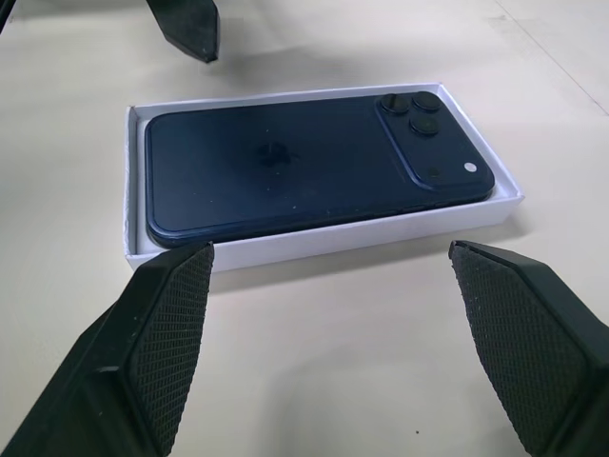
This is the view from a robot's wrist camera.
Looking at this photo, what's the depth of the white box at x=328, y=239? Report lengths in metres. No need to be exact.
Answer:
0.16 m
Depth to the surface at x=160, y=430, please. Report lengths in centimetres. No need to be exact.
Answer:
6 cm
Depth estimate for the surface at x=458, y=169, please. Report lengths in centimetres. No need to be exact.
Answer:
19 cm
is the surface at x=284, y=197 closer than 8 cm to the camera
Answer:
no
